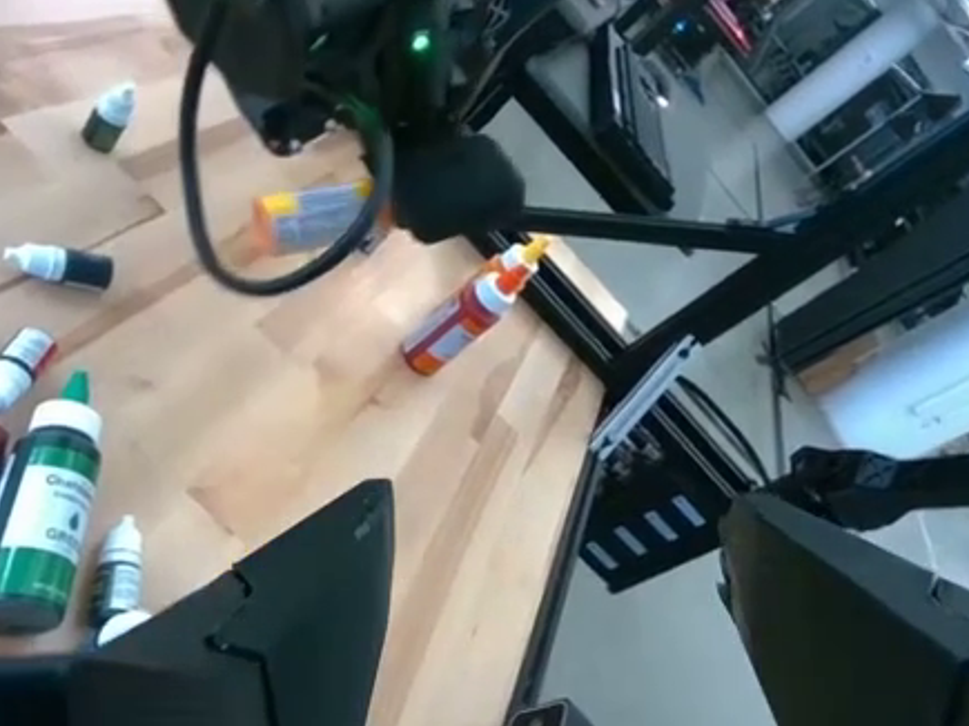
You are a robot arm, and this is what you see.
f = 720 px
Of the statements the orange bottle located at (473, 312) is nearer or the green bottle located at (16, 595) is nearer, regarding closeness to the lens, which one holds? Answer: the green bottle is nearer
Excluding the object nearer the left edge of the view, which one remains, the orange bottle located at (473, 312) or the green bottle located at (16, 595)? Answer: the orange bottle
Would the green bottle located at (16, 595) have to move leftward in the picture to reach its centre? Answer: no
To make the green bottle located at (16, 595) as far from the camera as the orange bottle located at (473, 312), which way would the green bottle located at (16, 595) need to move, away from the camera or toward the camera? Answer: away from the camera
